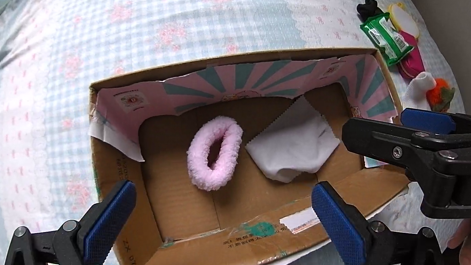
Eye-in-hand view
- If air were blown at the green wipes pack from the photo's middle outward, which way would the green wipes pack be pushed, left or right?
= right
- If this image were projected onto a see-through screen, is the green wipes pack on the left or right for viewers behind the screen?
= left
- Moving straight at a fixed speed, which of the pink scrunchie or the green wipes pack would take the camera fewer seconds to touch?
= the pink scrunchie
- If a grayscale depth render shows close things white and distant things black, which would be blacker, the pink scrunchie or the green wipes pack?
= the green wipes pack
